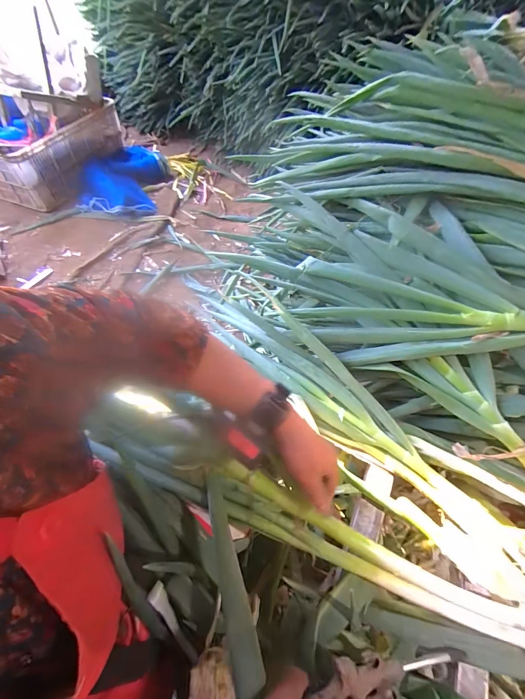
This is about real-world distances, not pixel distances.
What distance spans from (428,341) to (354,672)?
427 millimetres

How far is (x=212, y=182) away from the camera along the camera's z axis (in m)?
1.569

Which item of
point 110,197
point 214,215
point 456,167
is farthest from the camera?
point 214,215

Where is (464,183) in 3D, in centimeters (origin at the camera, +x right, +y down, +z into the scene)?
(33.5, -27.5, 51.3)

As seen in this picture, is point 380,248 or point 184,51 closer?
point 380,248

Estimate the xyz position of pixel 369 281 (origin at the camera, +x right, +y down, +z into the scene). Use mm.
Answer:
(184, -117, 533)

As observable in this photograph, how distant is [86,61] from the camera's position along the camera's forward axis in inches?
47.44

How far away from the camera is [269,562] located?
0.578m

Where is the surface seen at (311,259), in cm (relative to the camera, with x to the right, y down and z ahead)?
(8.9, -16.2, 55.8)

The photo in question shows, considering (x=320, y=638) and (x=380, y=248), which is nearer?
(x=320, y=638)

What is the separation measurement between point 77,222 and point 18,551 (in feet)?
4.471

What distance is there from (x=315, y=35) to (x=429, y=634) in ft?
5.615

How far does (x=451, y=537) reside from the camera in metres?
0.454

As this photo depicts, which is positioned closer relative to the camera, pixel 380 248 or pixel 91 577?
pixel 91 577

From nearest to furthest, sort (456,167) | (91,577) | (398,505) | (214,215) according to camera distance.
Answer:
(91,577) → (398,505) → (456,167) → (214,215)

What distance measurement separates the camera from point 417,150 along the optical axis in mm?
521

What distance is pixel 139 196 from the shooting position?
1349 mm

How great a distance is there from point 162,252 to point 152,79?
2.897 feet

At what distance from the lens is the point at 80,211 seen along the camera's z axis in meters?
1.276

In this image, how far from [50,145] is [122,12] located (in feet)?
2.249

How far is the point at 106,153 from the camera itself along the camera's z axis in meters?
1.379

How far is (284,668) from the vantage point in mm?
340

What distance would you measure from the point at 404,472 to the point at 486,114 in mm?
586
